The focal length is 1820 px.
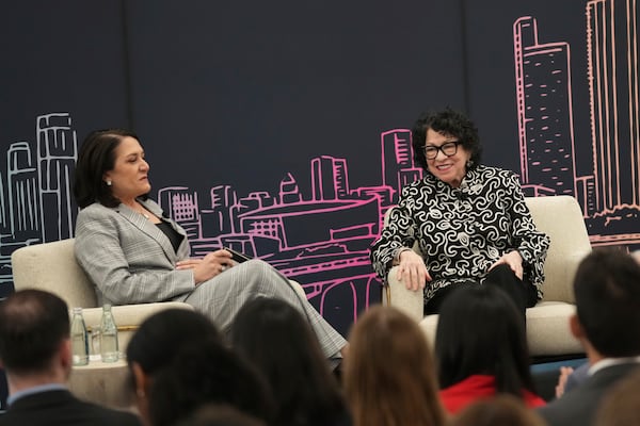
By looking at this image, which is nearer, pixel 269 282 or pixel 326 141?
pixel 269 282

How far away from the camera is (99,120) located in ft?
31.9

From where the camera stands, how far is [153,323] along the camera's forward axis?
402 cm

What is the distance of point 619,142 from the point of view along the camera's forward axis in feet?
32.8

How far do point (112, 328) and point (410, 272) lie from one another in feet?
4.46

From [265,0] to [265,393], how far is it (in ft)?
21.9

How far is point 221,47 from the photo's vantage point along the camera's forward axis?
9.83 metres

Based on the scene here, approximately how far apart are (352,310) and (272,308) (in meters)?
5.73

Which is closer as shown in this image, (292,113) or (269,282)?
(269,282)

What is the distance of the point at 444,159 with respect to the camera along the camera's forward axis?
8.26 metres

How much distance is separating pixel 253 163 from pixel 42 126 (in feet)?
3.79

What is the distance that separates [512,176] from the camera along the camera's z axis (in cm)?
837

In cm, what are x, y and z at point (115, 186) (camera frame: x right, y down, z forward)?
(-92, -12, 814)

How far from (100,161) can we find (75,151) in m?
1.76

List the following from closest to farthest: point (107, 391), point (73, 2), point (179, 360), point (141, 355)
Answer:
point (179, 360), point (141, 355), point (107, 391), point (73, 2)

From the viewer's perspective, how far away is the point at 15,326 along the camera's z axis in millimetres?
4361

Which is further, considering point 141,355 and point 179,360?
point 141,355

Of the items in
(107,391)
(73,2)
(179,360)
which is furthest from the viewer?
(73,2)

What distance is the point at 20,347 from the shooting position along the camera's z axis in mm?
4314

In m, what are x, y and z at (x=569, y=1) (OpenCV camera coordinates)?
(1.36, -1.16, 9.93)

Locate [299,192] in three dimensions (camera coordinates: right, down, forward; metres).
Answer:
(-0.11, -0.11, 9.90)

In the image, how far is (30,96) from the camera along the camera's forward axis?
969 cm

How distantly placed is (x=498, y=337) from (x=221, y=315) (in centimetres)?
344
